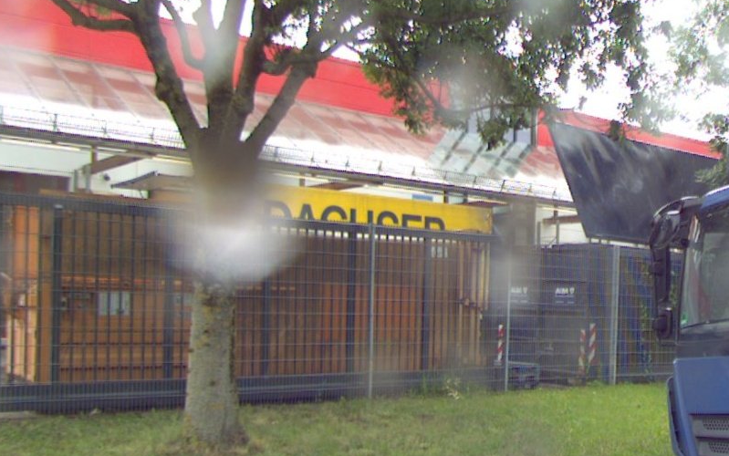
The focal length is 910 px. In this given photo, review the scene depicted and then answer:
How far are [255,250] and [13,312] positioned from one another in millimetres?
3074

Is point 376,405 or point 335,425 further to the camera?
point 376,405

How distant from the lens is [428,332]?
13890 millimetres

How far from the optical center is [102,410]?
11399 millimetres

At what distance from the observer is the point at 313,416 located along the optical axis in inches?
435

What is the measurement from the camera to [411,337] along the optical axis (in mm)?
13976

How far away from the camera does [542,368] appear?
55.4 feet

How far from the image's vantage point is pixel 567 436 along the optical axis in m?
9.54

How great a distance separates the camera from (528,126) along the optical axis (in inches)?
419

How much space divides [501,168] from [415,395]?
16.7m

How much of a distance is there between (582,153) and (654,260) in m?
12.0

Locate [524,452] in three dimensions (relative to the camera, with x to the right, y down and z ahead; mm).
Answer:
(1620, 2209, 9004)

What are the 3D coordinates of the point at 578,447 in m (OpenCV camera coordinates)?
(2.28, 2.25, 9.34)

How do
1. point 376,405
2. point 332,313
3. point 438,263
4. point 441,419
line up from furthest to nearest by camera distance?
point 438,263
point 332,313
point 376,405
point 441,419

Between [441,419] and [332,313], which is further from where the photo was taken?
[332,313]

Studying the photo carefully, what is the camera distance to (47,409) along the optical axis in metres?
11.2

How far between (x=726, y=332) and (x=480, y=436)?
556 cm

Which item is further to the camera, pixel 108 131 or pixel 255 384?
pixel 108 131

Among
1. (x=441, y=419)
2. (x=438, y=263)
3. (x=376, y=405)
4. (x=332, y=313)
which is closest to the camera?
(x=441, y=419)

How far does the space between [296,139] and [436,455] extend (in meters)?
20.5

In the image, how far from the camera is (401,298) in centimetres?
1383

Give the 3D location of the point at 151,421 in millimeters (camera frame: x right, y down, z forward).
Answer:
(-2302, 2050, 10210)

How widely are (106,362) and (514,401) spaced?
540cm
